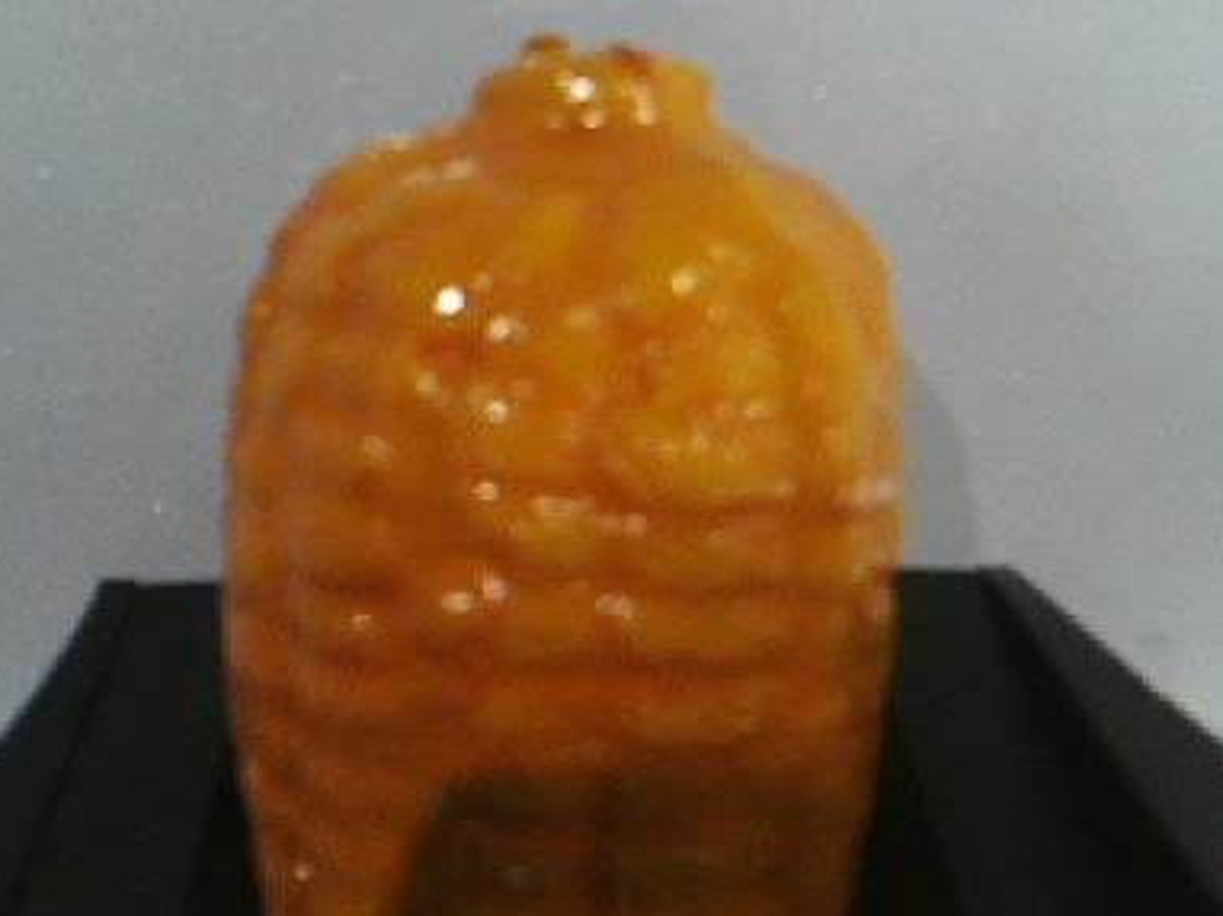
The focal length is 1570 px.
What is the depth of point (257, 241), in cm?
14.2
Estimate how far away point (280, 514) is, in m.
0.09
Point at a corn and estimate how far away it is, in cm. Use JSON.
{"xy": [568, 401], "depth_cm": 8.7}
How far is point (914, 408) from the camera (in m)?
0.14
